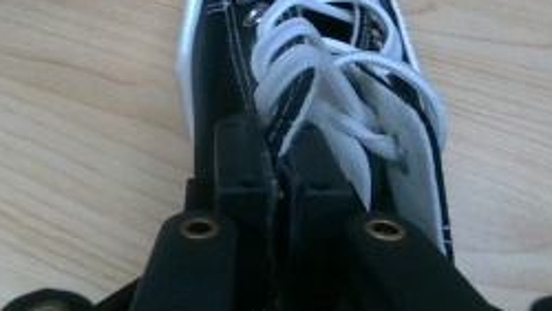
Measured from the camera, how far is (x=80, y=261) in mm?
172

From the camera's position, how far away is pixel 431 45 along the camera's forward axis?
0.776 ft

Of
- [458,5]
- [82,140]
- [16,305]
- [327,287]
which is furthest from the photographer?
[458,5]

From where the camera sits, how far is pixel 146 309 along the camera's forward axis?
56mm

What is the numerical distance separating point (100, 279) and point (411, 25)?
183mm

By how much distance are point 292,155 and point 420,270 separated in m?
0.033

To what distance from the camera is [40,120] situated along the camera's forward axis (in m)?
0.192

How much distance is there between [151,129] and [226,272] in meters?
0.144

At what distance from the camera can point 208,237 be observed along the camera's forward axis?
0.071 m

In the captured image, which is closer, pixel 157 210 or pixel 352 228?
pixel 352 228

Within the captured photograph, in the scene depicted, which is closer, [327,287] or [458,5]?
[327,287]

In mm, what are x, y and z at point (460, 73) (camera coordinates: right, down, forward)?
(84, -38, 232)

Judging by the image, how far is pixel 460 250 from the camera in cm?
19.6

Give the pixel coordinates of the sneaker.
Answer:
(301, 9)

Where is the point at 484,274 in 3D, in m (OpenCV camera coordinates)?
(0.077, 0.045, 0.194)

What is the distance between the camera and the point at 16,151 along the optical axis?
185 mm

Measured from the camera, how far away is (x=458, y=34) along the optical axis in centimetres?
24.2

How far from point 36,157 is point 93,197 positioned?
0.100ft
